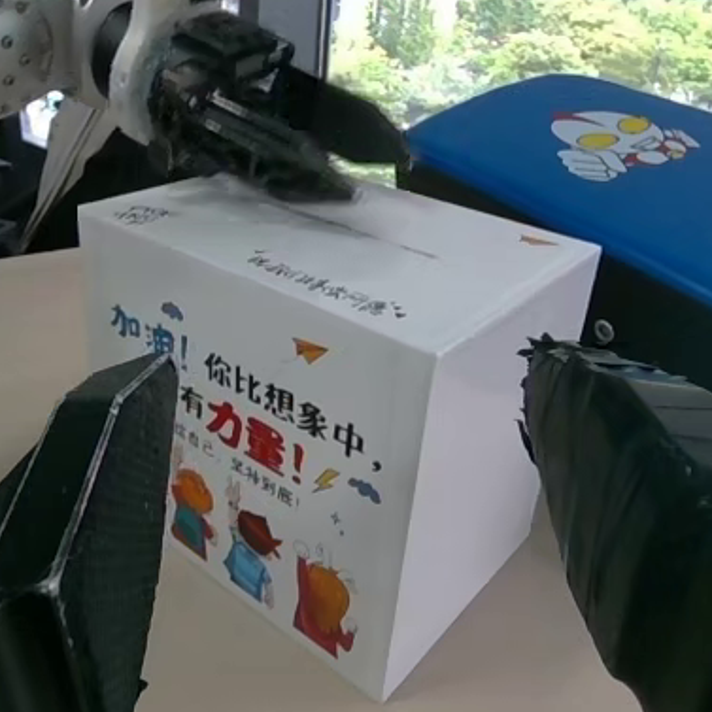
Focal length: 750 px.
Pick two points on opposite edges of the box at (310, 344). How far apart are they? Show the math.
Actual size ≈ 16.5 cm
Edge pixels: (244, 600), (347, 205)
Size in pixels = √((347 − 244)² + (600 − 205)²) = 408 px
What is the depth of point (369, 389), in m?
0.23
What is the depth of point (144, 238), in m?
0.28
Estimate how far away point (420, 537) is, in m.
0.24
